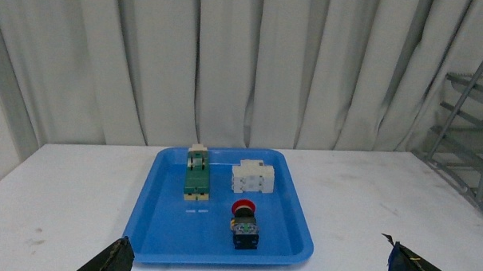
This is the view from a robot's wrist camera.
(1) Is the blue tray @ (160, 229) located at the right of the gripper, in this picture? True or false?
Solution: False.
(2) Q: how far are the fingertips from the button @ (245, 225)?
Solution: 14.3 inches.
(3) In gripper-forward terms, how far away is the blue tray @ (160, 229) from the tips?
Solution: 12.1 inches.
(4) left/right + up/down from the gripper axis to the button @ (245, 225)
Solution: 0.7 inches right, 8.9 inches down.
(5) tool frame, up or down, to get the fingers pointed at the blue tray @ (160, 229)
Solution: Down.
